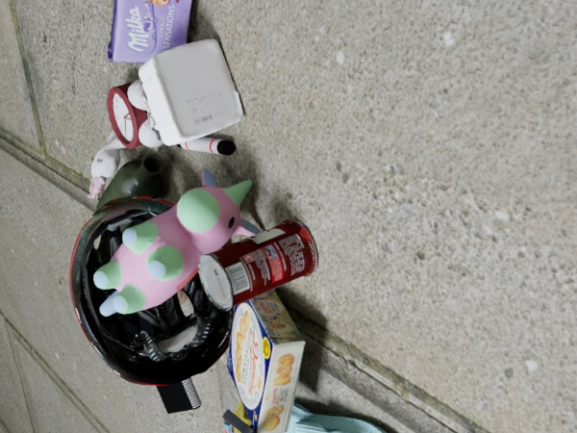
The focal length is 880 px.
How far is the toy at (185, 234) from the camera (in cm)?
109.2
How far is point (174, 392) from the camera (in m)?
1.540
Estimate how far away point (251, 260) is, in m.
0.982
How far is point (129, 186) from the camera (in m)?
1.293
